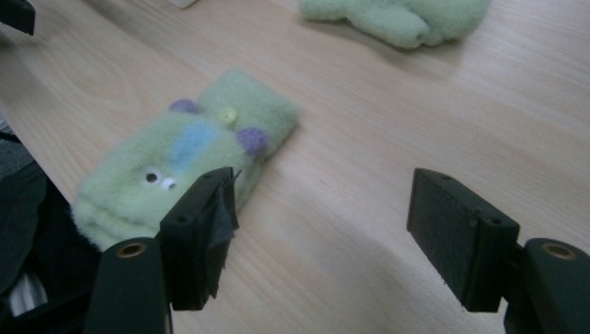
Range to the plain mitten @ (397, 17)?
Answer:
Looks like 17.9 centimetres.
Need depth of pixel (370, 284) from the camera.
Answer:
About 12.7 centimetres from the camera.
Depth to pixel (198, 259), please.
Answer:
I'd say 6.7 centimetres.
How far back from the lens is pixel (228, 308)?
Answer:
Around 13.1 centimetres.
